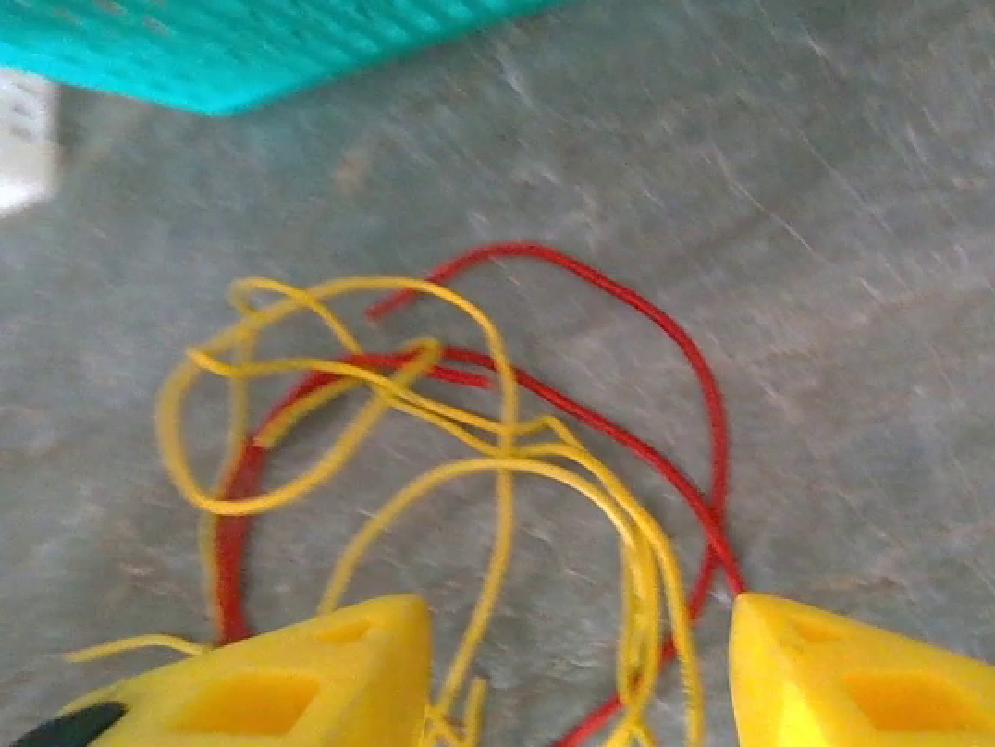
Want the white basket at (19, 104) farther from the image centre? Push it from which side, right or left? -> right
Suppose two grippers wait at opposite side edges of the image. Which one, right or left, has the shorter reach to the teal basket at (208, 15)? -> left
